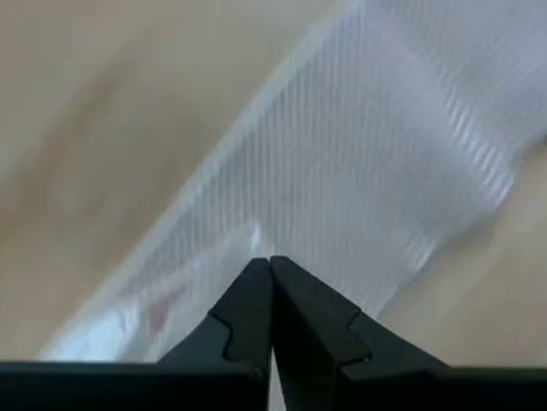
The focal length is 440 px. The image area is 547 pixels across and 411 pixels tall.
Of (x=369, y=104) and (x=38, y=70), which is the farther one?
(x=369, y=104)

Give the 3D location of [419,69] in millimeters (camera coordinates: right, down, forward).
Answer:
(44, -42, 139)

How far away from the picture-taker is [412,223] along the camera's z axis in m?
0.147

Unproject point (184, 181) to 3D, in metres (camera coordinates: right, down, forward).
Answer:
(-0.026, -0.007, 0.123)

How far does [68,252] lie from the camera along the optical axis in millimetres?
116

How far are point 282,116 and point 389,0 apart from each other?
0.154 ft

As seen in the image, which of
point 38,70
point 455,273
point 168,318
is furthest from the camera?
point 455,273

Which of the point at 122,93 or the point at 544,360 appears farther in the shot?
the point at 544,360

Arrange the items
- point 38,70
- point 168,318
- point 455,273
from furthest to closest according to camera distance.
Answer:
point 455,273 > point 168,318 > point 38,70

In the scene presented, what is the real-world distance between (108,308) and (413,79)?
0.114m

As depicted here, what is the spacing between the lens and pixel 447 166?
0.483 feet

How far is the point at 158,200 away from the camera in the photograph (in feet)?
0.398

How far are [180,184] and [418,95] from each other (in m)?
0.078

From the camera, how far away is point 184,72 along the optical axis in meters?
0.118

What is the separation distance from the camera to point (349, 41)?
13.0 cm

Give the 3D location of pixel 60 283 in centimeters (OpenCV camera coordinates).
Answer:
(-6.0, 2.2, 11.7)

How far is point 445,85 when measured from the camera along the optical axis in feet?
0.466

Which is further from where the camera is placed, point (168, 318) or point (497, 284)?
point (497, 284)

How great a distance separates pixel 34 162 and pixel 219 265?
2.33 inches

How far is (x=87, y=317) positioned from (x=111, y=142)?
5.0 centimetres

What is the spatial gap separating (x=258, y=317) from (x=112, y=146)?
0.069 metres

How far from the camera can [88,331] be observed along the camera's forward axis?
4.78 inches

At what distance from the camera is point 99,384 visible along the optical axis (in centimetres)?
3.3
